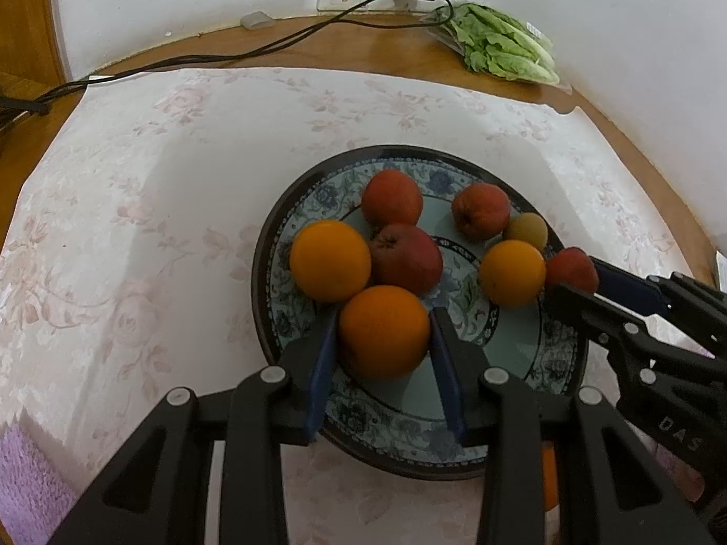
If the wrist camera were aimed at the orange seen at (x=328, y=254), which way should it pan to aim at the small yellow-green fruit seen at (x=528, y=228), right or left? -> right
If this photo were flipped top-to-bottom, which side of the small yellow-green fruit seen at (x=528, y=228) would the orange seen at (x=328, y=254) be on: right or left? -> left
